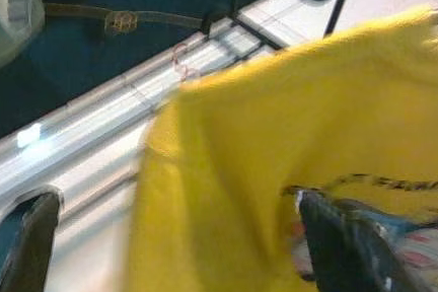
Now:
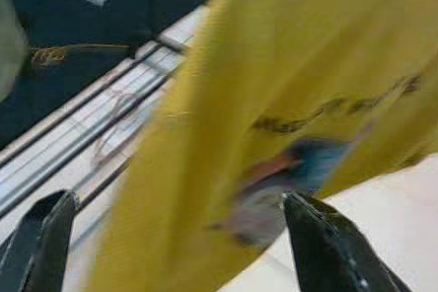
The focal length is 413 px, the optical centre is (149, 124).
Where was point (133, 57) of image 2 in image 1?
[206, 32]
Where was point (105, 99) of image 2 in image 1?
[169, 72]
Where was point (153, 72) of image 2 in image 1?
[223, 51]
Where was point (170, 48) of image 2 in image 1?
[246, 27]
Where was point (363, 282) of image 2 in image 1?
on the gripper
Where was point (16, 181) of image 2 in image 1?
[71, 140]
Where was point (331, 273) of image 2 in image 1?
on the gripper
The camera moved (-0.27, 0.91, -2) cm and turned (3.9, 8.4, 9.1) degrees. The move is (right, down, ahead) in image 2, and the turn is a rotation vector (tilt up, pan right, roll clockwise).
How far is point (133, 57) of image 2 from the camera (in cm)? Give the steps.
In image 1: (206, 32)
Lens distortion: small
Without the rotation = (206, 32) rotated by (-3.9, -8.4, -9.1) degrees = (132, 59)
Parallax in y = 59 - 57 = 2 px, too small to triangulate
Estimated depth ≈ 133.1 cm
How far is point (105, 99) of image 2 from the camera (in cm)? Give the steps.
In image 1: (169, 72)
Lens distortion: small
Without the rotation = (169, 72) rotated by (-3.9, -8.4, -9.1) degrees = (102, 102)
Parallax in x = 102 - 105 = -3 px, too small to triangulate
Estimated depth ≈ 122.1 cm
